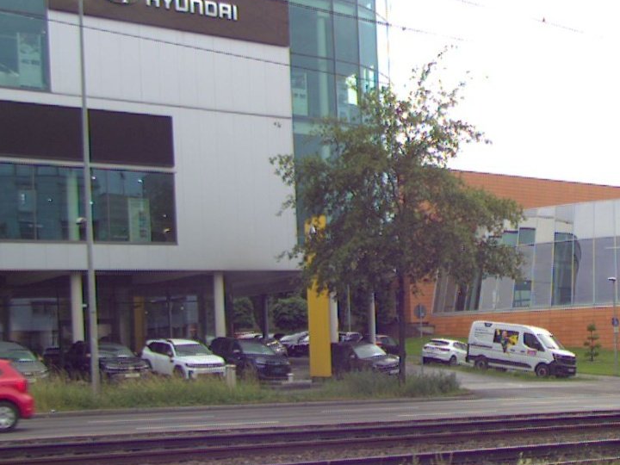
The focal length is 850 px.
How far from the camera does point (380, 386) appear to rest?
27476 millimetres

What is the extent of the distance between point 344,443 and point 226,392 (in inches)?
522

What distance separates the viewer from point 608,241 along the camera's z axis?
5772 cm

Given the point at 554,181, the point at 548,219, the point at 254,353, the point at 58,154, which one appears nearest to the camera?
the point at 254,353

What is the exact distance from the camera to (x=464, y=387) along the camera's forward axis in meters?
28.9

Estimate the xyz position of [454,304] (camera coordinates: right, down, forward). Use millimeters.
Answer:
(11245, 5344, 64869)

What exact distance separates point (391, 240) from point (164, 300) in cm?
2081

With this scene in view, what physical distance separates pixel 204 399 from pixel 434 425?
10841 mm

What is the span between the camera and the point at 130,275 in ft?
146

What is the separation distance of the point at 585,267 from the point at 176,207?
52.2 m

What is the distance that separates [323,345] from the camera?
113 ft

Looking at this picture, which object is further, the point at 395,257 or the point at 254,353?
the point at 254,353

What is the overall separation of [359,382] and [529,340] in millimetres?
15175

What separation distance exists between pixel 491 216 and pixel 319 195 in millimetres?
5931

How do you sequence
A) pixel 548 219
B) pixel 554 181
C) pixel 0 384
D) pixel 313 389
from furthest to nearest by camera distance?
pixel 554 181, pixel 548 219, pixel 313 389, pixel 0 384

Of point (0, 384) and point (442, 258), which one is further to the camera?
point (442, 258)

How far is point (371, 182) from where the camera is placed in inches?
1122

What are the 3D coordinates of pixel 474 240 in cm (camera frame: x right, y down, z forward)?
(577, 28, 2940)

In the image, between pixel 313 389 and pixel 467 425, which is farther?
pixel 313 389

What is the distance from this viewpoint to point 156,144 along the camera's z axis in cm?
3619

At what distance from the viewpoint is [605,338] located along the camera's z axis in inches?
2196

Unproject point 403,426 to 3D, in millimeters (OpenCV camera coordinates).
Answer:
(1644, 3283, 14594)

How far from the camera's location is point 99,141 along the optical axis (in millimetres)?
35090
